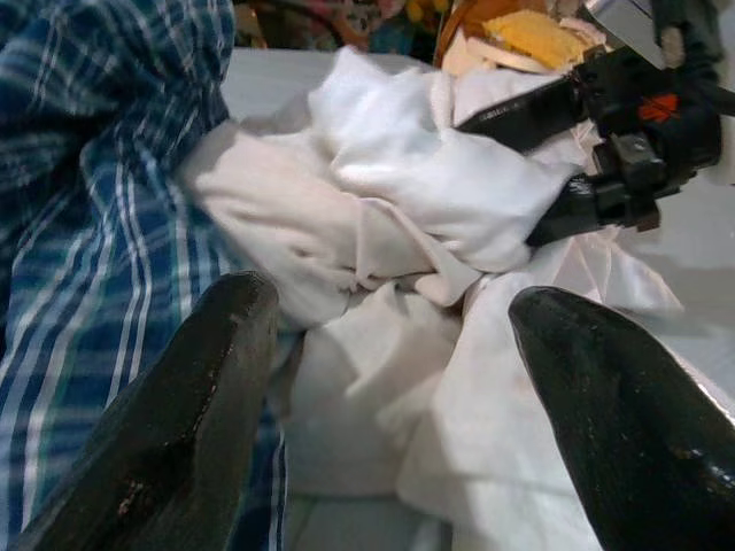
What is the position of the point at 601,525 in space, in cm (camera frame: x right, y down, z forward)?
(3.8, 4.1, 7.9)

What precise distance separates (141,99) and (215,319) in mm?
166

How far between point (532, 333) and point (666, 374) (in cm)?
3.2

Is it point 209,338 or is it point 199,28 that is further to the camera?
point 199,28

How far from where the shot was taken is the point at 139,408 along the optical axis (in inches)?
2.46

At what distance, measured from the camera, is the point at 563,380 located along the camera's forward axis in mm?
85

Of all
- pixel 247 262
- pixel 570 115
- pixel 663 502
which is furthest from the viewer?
pixel 570 115

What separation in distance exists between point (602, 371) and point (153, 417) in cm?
6.4

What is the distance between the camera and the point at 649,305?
10.41 inches

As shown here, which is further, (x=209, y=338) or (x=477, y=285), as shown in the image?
(x=477, y=285)

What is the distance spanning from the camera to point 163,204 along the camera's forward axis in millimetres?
178

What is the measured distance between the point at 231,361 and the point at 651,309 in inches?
10.31

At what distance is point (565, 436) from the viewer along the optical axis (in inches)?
3.47

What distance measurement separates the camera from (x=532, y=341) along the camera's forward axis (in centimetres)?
9.8

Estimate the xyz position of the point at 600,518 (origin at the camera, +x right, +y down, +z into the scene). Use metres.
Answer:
(0.038, 0.040, 0.079)

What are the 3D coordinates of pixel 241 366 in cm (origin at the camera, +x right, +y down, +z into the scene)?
(-2.2, 1.4, 7.7)

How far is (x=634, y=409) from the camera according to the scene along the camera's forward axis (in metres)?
0.064

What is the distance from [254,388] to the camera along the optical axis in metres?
0.091

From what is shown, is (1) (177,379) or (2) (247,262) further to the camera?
(2) (247,262)

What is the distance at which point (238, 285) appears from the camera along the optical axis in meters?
0.095

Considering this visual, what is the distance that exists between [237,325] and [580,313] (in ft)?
0.197

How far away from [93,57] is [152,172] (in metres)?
0.048

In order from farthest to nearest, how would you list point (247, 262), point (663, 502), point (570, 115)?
point (570, 115) > point (247, 262) > point (663, 502)
